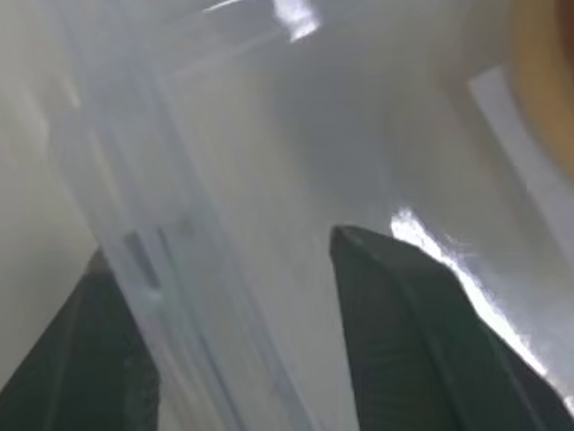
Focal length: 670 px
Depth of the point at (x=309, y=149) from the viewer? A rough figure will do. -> about 13 cm
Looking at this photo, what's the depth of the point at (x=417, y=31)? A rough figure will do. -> about 14 cm
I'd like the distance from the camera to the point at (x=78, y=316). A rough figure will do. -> about 7 cm
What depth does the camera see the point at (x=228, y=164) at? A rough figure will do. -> about 12 cm
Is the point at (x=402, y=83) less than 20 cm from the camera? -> yep
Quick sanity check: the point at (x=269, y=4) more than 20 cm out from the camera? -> nope
